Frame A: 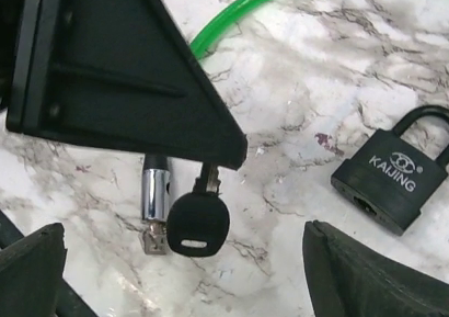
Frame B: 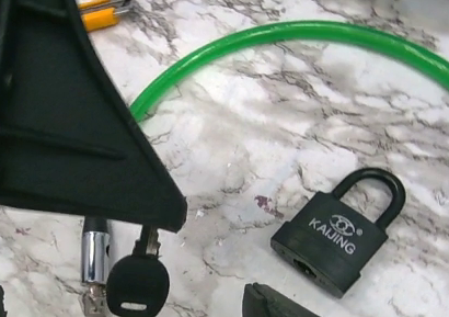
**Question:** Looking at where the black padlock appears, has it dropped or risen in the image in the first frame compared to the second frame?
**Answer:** risen

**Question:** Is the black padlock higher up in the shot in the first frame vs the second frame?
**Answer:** yes

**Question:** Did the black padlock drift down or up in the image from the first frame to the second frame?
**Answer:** down

